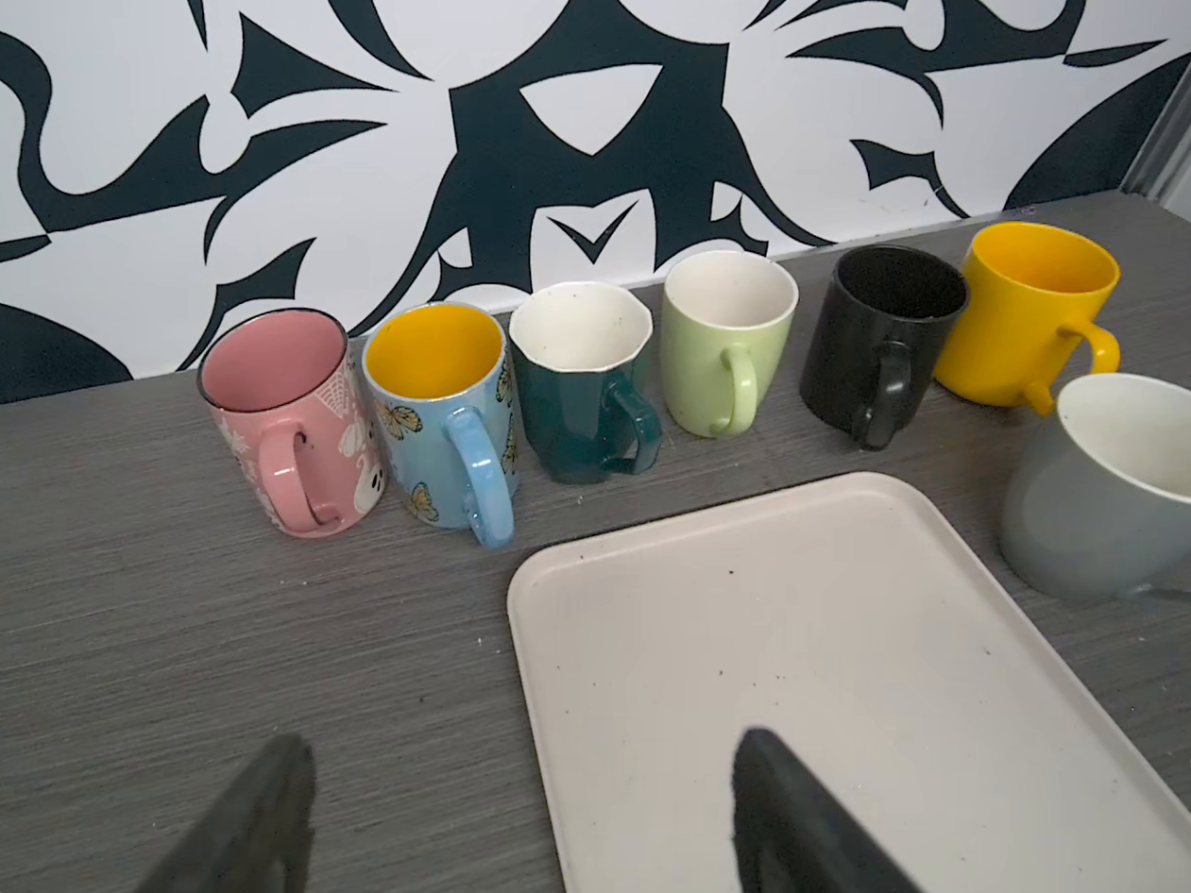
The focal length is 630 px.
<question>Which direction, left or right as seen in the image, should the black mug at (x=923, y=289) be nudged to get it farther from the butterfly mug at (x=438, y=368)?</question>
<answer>right</answer>
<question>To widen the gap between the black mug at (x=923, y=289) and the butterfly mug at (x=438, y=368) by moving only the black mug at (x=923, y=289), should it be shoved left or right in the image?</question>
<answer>right</answer>
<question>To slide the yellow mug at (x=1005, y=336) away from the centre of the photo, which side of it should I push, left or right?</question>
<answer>left</answer>
